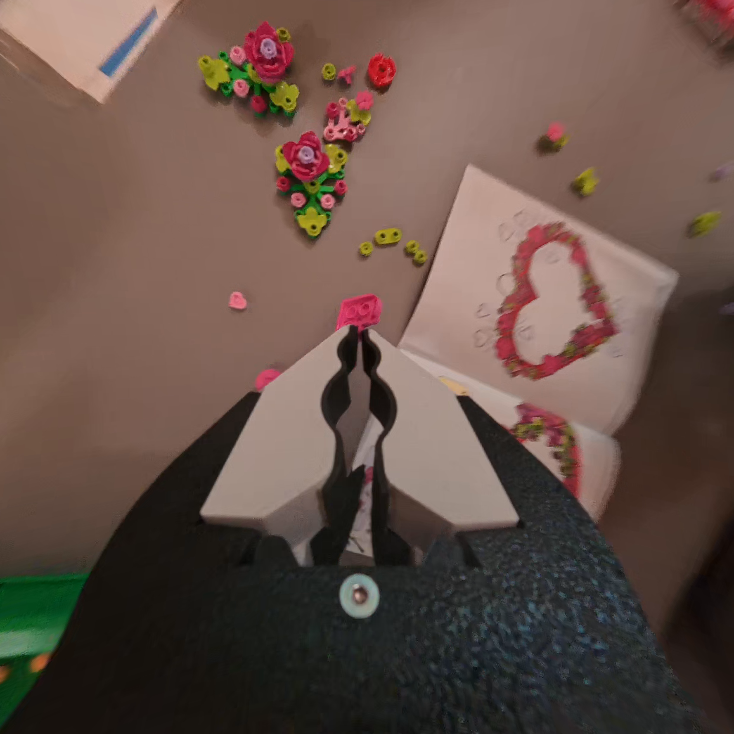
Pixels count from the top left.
range to the pink heart @ (237,301): 18.4 cm
3D dist the open instruction booklet @ (551,307) to the surface at (398,271): 10.5 cm
more distant: the open instruction booklet @ (551,307) or the small pink brick @ (360,310): the open instruction booklet
depth reading for the surface at (282,282): 19.0 cm
the surface at (713,594) vs the surface at (86,21) farther: the surface at (713,594)
